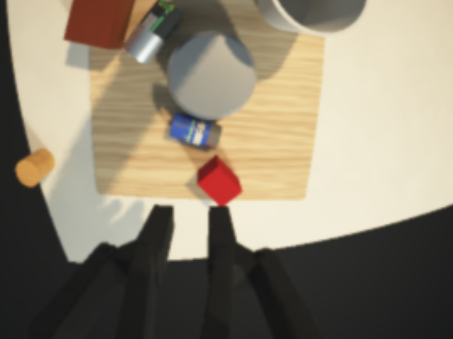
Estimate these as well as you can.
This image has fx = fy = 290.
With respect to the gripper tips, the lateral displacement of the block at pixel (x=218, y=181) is 1.6 cm to the right.
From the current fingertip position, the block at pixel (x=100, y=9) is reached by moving 8.9 cm to the left, 12.0 cm up and 12.8 cm forward.
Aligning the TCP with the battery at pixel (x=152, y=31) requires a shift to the left.
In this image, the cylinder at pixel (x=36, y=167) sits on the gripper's left.
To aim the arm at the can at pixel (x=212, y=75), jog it 0.9 cm to the right and 5.7 cm up.
